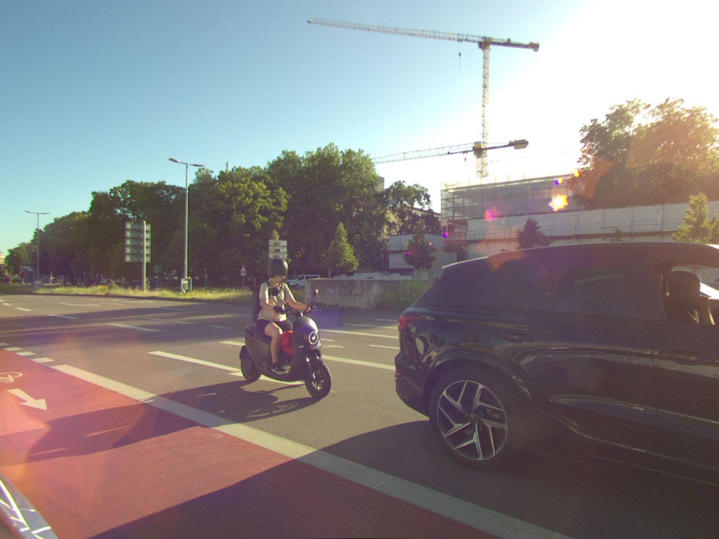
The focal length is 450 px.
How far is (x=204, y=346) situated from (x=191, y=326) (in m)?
4.37

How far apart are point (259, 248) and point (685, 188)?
52.5m

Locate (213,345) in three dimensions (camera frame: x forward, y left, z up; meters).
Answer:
(9.59, 3.13, -1.58)

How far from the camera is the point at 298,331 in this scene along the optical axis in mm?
5885

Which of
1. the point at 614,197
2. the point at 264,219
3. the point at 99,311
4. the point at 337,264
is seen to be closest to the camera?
the point at 99,311

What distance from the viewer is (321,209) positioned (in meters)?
73.2

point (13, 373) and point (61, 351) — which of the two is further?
point (61, 351)

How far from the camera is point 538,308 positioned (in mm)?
3117

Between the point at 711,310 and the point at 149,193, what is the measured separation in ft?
269

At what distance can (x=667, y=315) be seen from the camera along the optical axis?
2.71 meters

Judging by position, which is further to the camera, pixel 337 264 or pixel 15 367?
pixel 337 264

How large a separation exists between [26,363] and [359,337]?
6.29 meters

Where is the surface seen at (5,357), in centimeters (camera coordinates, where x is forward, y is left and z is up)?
(851, 672, -161)

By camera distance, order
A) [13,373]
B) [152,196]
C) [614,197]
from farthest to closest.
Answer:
[152,196] → [614,197] → [13,373]

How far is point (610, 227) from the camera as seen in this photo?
44625mm

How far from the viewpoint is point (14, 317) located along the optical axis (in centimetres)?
1747

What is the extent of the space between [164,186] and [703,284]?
8426 centimetres

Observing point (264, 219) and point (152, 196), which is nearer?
point (264, 219)

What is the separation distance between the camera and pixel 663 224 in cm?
4136

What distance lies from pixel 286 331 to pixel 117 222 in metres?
85.8

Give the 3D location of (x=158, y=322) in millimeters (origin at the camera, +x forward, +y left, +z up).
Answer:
(14414, 6448, -1666)

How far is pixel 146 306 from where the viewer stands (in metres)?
22.5

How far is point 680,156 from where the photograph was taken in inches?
1952
